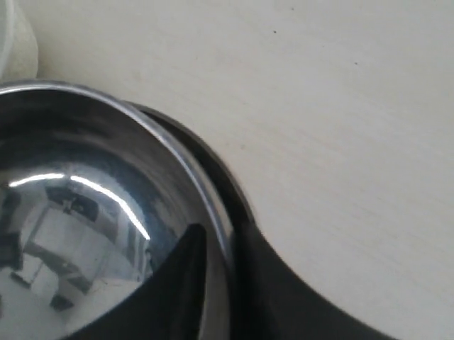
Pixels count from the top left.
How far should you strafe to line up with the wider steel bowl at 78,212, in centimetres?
6.0 centimetres to the left

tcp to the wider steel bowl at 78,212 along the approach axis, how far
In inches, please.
1.0 inches

